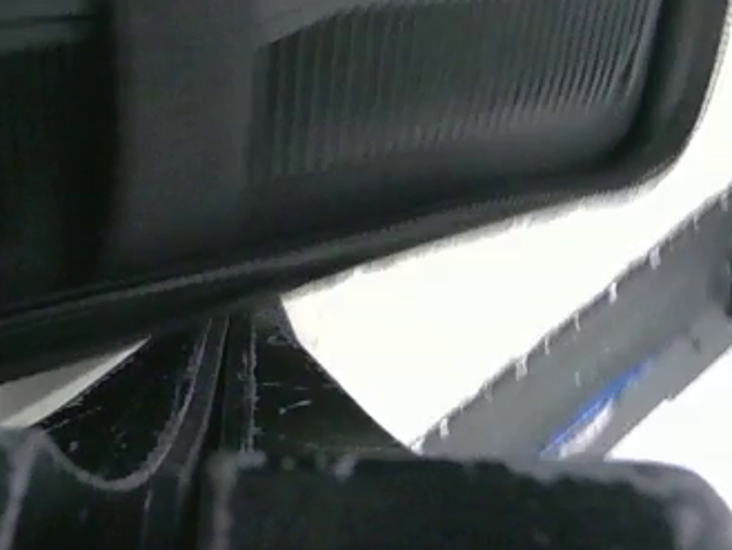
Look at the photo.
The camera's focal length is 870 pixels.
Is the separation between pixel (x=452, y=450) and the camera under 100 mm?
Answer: No
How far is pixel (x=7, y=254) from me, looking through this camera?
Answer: I'd estimate 110 mm.
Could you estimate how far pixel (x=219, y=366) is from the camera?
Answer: The camera is 99 mm from pixel (x=219, y=366).
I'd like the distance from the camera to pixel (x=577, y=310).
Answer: It's 269 mm away.
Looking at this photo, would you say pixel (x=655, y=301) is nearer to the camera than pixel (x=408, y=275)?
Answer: No
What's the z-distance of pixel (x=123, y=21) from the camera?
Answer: Depth: 104 mm.
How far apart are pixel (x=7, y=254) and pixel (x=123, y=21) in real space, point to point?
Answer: My estimate is 34 mm.
